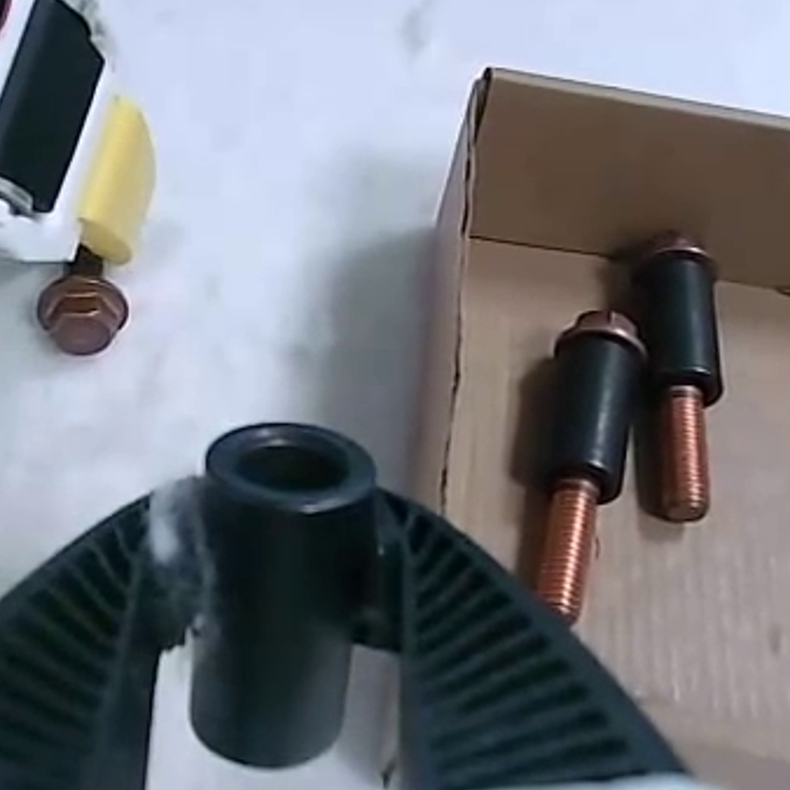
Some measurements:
**What length does the upright black sleeve have?**
That's around 4.1 centimeters.

**Set the gripper width for the upright black sleeve: how wide is it?**
It's about 2.0 centimeters across.

**If I'm looking through this camera, how far away is the box?**
Depth: 24.5 centimeters.

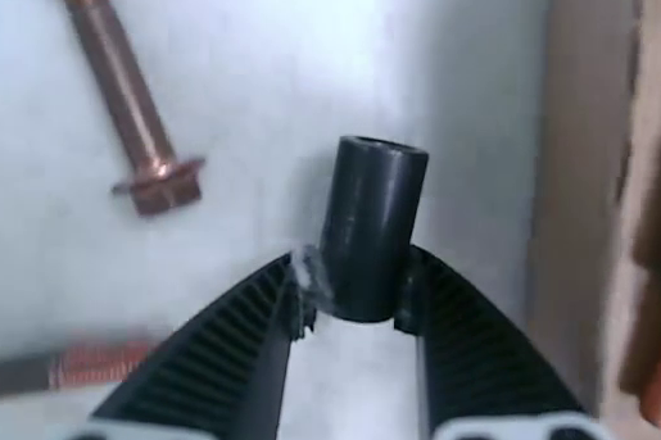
**What length does the black sleeve have?**
That's around 3.7 centimeters.

**Set the gripper width for the black sleeve: how wide is it?**
It's about 1.8 centimeters across.

**If I'm looking through this camera, how far away is the copper bolt?**
Depth: 12.2 centimeters.

